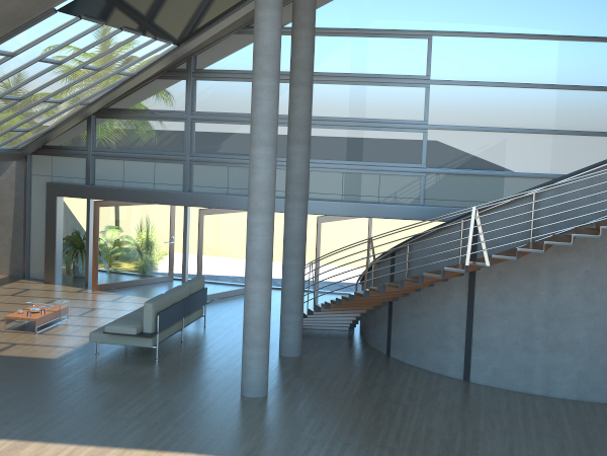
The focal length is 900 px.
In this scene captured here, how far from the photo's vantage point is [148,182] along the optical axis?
19453 millimetres

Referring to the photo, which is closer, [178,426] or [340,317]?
[178,426]

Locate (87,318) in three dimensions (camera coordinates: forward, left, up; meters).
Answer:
(16.96, 4.05, -1.69)

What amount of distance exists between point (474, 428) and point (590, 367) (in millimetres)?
2354

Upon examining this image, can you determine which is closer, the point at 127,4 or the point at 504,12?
the point at 127,4

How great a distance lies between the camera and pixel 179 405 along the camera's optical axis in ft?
39.4

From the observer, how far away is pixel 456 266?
41.4ft

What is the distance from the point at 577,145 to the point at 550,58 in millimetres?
1817

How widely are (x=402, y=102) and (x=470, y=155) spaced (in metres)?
1.74

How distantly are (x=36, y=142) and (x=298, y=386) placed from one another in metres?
9.62

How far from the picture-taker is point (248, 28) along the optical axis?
18404mm

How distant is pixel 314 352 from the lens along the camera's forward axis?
15123 mm

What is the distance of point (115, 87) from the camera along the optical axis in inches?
720

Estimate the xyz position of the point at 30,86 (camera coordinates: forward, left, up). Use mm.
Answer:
(15565, 4735, 2453)

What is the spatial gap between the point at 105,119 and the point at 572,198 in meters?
10.9

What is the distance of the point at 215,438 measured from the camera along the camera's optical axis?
1084cm

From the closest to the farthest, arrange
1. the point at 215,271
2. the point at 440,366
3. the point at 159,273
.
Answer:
1. the point at 440,366
2. the point at 215,271
3. the point at 159,273

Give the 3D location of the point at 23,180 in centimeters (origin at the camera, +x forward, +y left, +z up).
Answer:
(2068, 643, 109)

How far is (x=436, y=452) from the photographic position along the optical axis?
10.6m

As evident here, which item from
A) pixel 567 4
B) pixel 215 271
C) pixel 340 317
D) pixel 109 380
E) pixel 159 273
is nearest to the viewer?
pixel 109 380

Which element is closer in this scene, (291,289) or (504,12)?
(291,289)

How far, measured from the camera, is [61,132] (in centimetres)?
1972

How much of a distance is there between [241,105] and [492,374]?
816 centimetres
